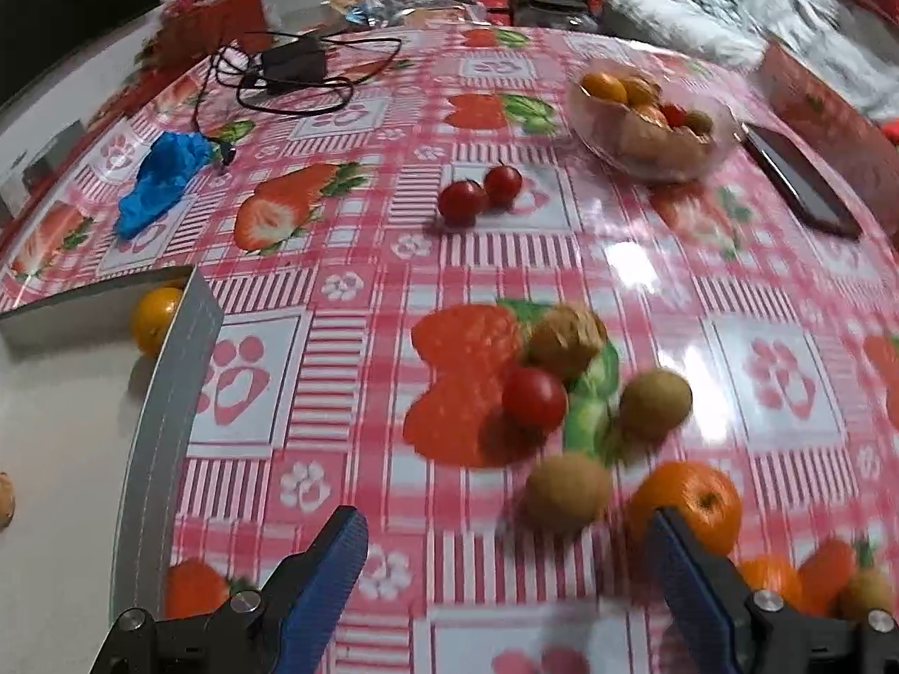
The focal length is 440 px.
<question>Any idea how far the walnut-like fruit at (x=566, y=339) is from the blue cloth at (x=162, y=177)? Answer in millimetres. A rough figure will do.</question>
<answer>324 mm</answer>
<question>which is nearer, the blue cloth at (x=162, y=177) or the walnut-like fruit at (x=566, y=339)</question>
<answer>the walnut-like fruit</answer>
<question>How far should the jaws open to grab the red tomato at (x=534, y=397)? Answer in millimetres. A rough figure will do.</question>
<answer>22 mm</answer>
